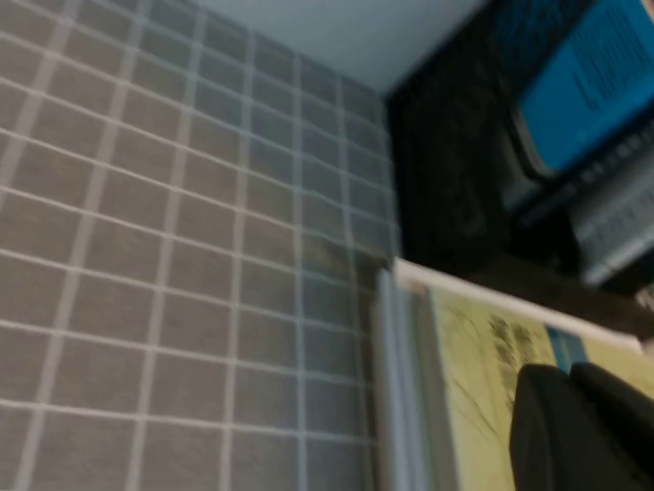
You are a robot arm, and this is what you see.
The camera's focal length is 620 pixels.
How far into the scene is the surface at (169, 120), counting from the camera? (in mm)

Estimated at 455 millimeters.

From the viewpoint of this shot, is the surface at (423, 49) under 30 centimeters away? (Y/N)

N

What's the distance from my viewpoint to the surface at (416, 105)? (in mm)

Roughly 603 millimeters from the viewpoint.

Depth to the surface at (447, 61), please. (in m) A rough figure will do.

The surface at (447, 61) sits about 0.58 meters away.

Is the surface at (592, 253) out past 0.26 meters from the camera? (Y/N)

Y

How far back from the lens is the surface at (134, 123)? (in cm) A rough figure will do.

The depth is 43 centimeters.

